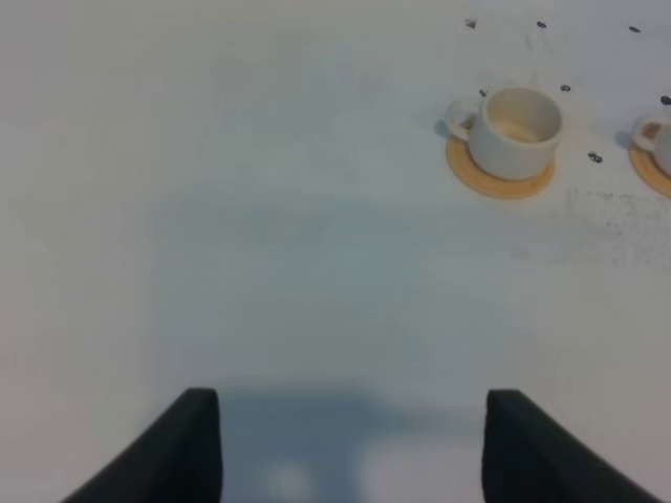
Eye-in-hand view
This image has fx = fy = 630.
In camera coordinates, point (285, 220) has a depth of 396mm.
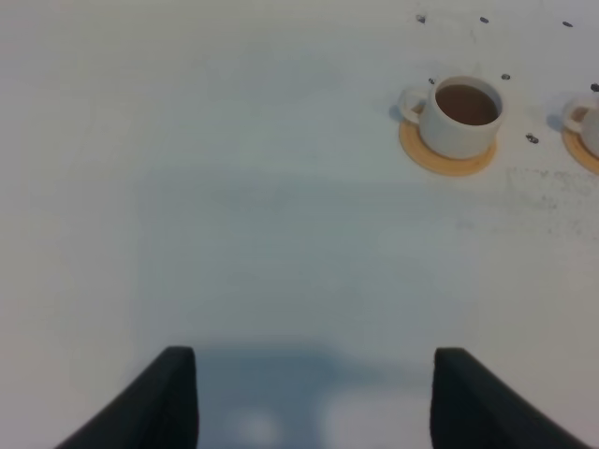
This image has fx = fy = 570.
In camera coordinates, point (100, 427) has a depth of 87mm.
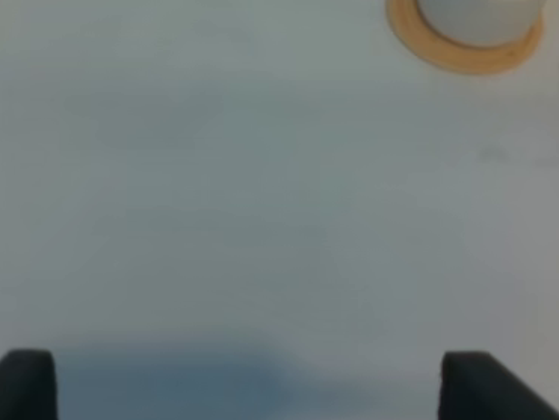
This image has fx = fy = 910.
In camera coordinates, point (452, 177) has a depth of 391mm.
